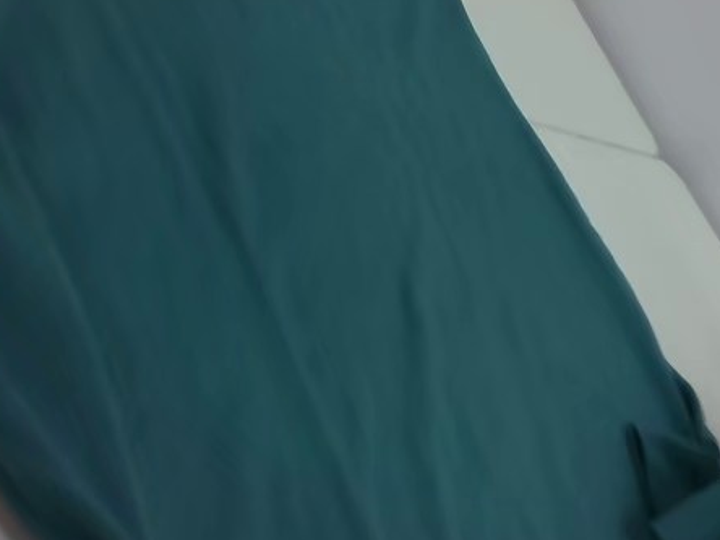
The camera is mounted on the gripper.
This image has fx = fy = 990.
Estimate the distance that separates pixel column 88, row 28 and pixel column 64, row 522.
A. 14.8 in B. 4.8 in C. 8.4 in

C

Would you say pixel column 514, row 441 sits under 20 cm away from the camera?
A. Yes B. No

B

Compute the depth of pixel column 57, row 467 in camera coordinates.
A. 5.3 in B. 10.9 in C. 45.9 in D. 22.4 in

B

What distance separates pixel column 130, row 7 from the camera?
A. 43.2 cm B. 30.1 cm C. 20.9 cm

A

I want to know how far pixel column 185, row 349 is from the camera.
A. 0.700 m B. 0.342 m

B

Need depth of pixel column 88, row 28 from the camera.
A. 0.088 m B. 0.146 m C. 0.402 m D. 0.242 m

C

